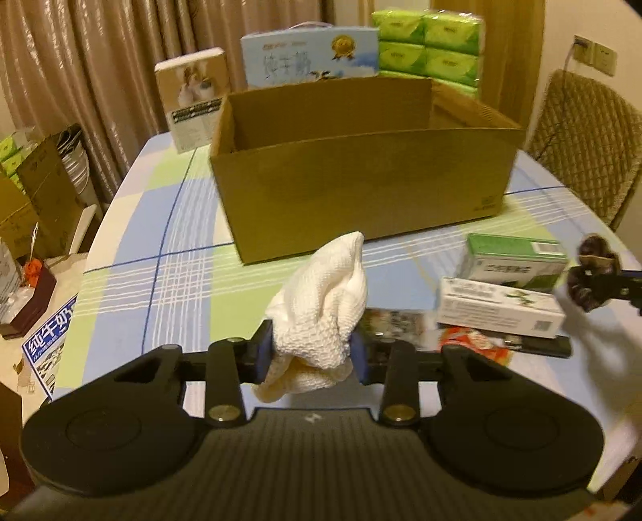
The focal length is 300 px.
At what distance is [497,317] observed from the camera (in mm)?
217

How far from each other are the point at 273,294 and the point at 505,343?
0.228 m

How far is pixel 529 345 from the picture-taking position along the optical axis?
0.210m

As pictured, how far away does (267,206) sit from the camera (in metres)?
0.274

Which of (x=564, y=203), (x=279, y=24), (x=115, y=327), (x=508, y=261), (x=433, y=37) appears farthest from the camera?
(x=279, y=24)

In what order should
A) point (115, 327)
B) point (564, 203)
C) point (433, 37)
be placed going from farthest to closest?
point (433, 37), point (564, 203), point (115, 327)

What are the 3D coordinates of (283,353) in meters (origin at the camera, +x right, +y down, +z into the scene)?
(-0.014, 0.046, 0.135)

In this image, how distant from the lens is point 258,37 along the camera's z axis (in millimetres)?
474

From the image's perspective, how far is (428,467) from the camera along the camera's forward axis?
4.3 centimetres

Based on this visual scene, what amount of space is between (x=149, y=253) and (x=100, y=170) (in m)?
1.413

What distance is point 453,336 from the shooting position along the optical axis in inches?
8.96

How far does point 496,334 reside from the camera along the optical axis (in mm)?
230

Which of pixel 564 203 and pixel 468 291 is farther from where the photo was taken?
pixel 564 203

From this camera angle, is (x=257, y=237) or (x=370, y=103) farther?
(x=370, y=103)

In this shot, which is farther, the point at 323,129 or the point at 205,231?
the point at 323,129

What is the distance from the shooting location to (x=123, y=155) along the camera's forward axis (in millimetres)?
1319

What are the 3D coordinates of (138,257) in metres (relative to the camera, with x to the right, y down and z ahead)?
(-0.228, 0.003, 0.344)

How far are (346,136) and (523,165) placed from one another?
43.7 cm

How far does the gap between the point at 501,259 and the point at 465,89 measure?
0.547 m

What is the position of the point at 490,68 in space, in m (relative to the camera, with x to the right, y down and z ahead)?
(0.553, -0.580, 0.669)

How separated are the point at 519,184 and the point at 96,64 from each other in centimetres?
170.0

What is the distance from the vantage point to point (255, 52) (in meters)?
0.497

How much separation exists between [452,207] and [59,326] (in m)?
0.755
